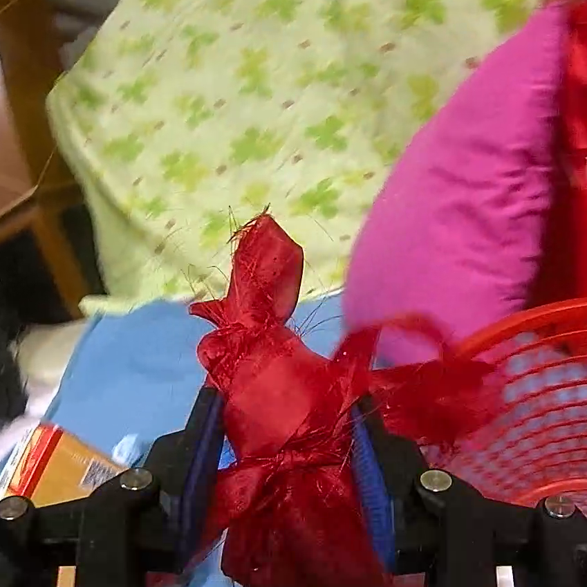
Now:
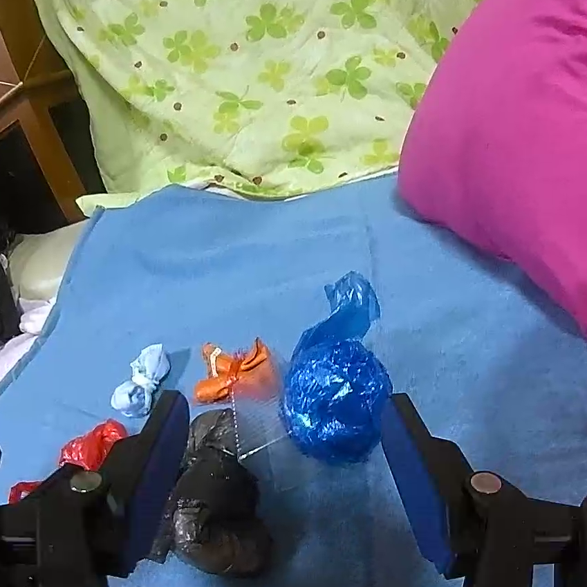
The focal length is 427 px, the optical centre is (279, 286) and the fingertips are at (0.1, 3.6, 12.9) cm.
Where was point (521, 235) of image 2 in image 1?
[417, 358]
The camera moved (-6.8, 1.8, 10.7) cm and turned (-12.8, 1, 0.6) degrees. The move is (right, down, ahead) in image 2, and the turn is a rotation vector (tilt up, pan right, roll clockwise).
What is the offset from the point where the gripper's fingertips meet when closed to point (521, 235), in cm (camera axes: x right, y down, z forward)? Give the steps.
Match in image 1: (417, 358)
Lens distortion: too large to triangulate
Depth ≈ 27.9 cm
Right of the camera ≈ 18.0 cm
Down from the camera ≈ -3.8 cm
From the fingertips = (right, down, depth) − fingertips = (18.0, -3.8, 27.9) − (0.1, 3.6, 12.9) = (17.9, -7.4, 15.0) cm
Would the fingertips close on that exact spot? no
